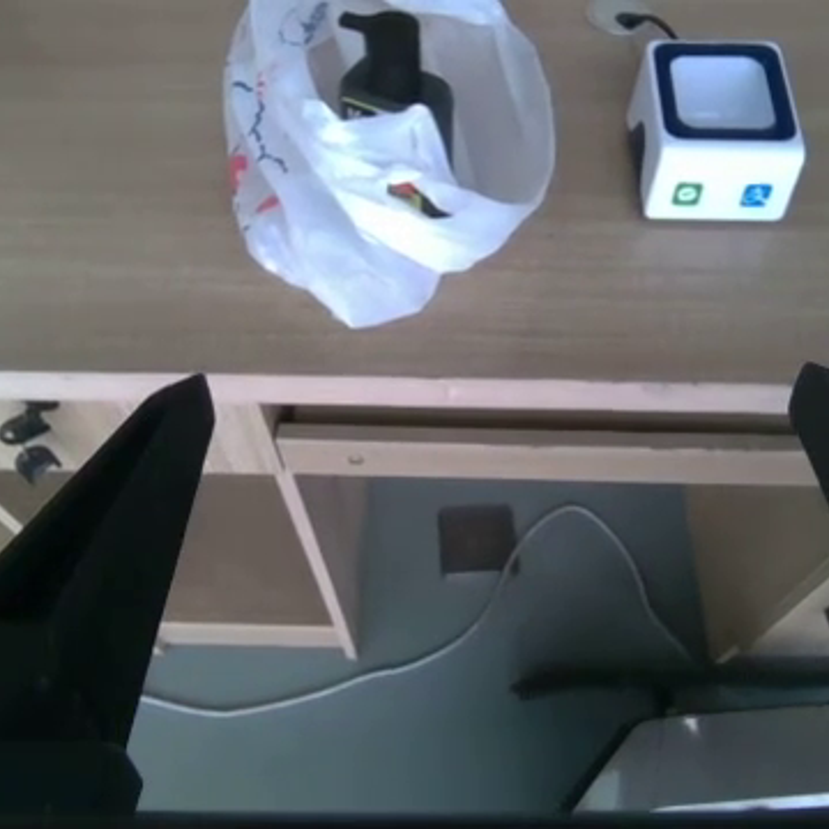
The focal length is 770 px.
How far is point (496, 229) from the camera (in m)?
0.410
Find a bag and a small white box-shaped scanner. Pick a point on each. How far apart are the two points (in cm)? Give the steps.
Bag: at (344, 183), depth ≈ 36.9 cm
Small white box-shaped scanner: at (712, 111), depth ≈ 47.8 cm
Gap across the image ≈ 23.5 cm
Depth gap = 47.8 − 36.9 = 10.9 cm
Straight-line distance = √(gap across the image² + depth gap²) = √(23.5² + 10.9²) = 25.9 cm
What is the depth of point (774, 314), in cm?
46.2
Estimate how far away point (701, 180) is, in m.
0.478
